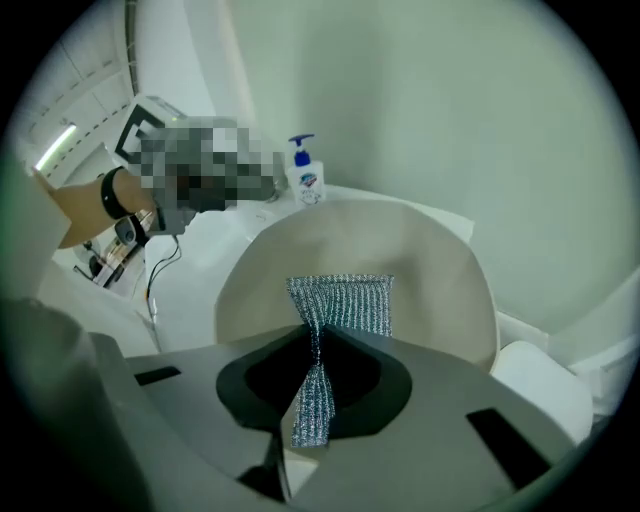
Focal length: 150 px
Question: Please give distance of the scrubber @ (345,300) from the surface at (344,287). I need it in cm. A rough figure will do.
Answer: around 1 cm

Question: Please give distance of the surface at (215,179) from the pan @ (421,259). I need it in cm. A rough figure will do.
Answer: around 29 cm

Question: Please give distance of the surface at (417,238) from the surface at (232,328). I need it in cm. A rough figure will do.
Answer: around 27 cm

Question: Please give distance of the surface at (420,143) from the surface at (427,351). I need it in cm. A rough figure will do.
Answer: around 39 cm

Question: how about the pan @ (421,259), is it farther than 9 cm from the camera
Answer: yes

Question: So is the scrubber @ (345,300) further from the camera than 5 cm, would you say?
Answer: yes

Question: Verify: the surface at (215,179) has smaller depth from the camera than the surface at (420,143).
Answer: yes

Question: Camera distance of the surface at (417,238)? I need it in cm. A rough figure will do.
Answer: around 20 cm

